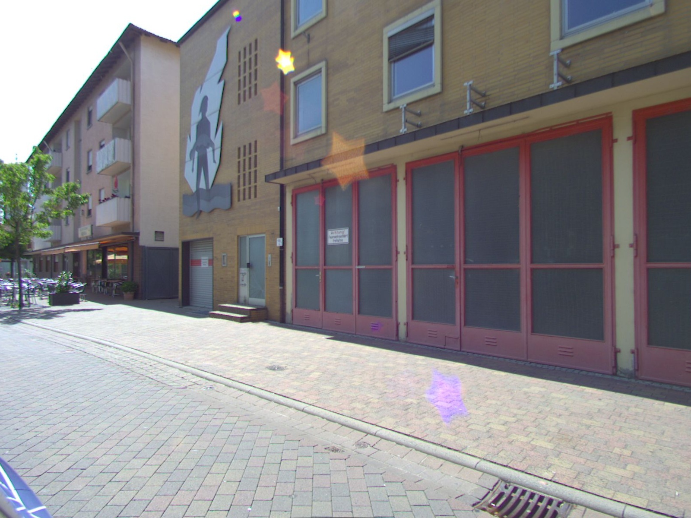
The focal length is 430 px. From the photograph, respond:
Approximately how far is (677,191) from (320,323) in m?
7.15

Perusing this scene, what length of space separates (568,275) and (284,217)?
7.25 meters

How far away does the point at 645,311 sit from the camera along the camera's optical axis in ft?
18.1

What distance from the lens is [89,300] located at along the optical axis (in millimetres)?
20482

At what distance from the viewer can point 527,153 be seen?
662cm

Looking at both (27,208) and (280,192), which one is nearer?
(280,192)

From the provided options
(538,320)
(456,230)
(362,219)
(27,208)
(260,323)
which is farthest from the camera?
(27,208)

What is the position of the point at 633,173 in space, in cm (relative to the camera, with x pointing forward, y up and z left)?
(565, 109, -376)

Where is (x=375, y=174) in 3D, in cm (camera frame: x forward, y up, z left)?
(899, 172, -63)

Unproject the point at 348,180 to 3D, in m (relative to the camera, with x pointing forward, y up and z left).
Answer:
(9.59, 1.69, -0.07)

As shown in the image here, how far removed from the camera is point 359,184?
9.35m

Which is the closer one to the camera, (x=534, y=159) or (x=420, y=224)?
(x=534, y=159)

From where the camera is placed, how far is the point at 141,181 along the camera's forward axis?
2046 centimetres

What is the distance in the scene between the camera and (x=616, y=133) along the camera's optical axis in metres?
5.78

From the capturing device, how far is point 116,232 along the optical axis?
23.0 m

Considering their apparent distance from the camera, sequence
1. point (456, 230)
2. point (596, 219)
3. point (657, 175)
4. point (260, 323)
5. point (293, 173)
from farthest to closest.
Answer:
point (260, 323), point (293, 173), point (456, 230), point (596, 219), point (657, 175)

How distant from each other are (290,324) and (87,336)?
457 cm

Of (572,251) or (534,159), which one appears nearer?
(572,251)

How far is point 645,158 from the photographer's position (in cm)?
555

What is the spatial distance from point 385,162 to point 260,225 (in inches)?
191

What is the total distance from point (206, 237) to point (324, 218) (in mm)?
6340

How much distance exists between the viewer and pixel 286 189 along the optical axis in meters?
11.3

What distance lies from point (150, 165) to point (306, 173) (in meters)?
13.8
